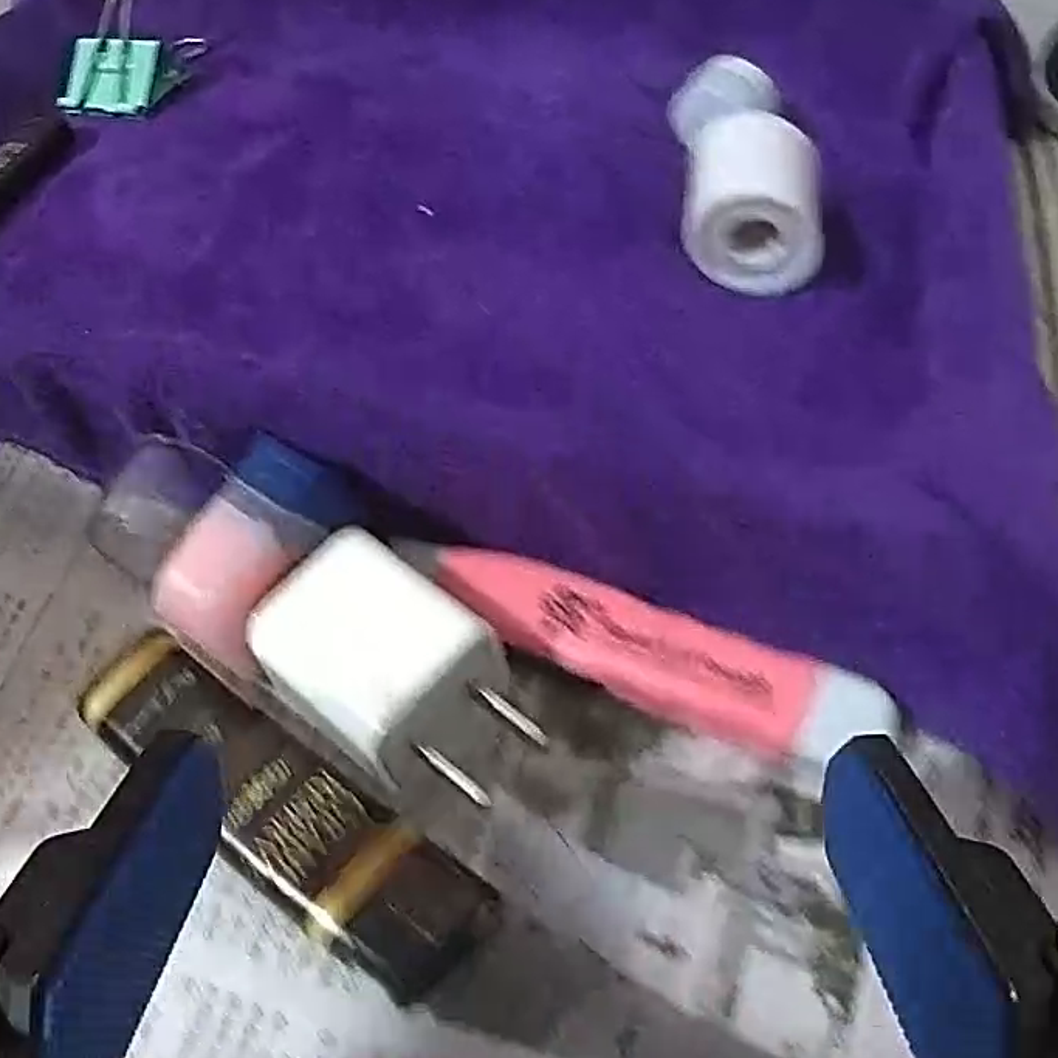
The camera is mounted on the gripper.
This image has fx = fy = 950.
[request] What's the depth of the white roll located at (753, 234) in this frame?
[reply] approximately 19.8 cm
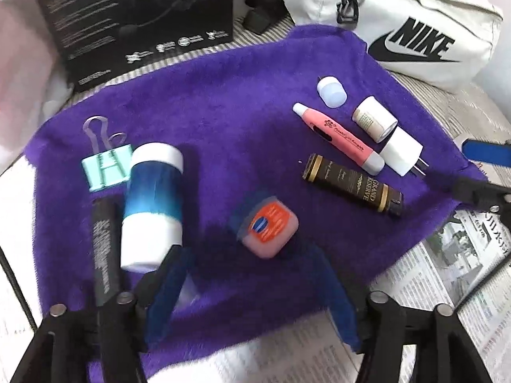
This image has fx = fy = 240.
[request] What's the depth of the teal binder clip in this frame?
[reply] approximately 15.8 cm
